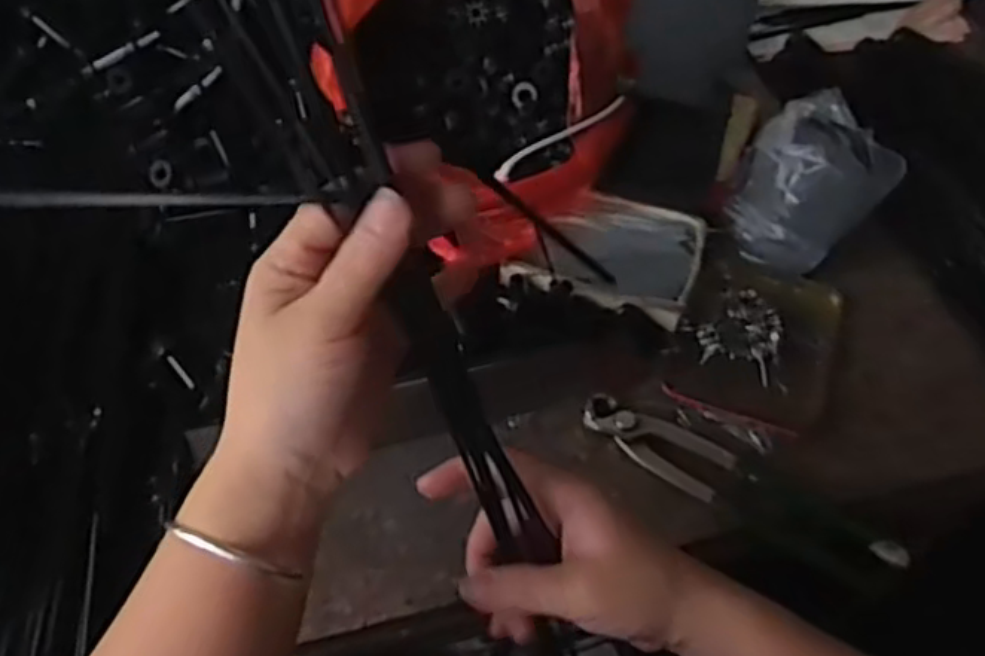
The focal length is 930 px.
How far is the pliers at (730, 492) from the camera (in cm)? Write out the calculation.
Edge pixels: (592, 396), (896, 579)
Actual size parallel to the image plane ~ 21.3 cm
Size in the image = sqrt((896 - 592)**2 + (579 - 396)**2) = 355 px
Distance = focal length * actual size / size in the image = 930 * 21.3 / 355 = 55.8 cm
